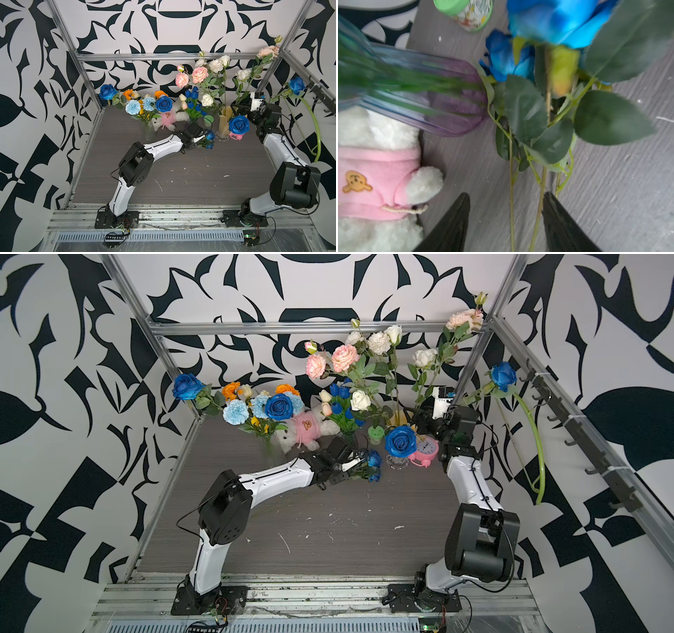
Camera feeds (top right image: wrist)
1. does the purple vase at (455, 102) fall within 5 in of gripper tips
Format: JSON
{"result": true}
